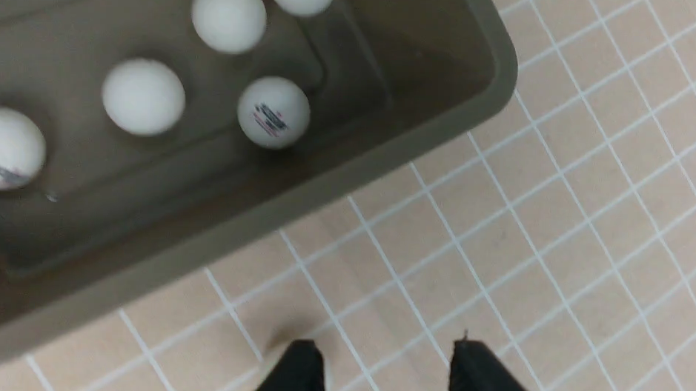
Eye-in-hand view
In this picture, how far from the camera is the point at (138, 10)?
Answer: 383 mm.
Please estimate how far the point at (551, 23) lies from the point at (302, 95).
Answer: 206 mm.
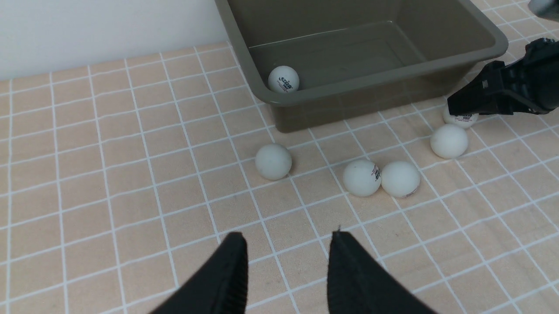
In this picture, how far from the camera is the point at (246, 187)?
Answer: 432 mm.
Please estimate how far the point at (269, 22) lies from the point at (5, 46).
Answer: 335 mm.
